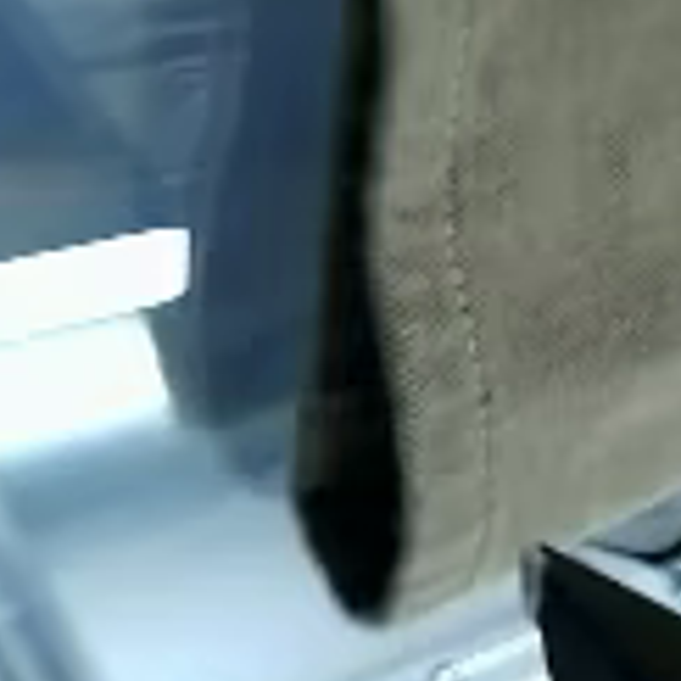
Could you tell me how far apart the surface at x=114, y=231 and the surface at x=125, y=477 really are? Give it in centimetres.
4.3
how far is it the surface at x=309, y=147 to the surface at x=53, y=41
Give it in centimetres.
4.3
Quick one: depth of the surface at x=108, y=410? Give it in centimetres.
19.5
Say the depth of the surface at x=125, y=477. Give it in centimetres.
20.4
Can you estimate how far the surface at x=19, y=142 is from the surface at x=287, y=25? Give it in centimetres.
3.9
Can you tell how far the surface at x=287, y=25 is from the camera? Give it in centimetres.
17.8
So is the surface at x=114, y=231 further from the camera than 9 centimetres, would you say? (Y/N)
Y
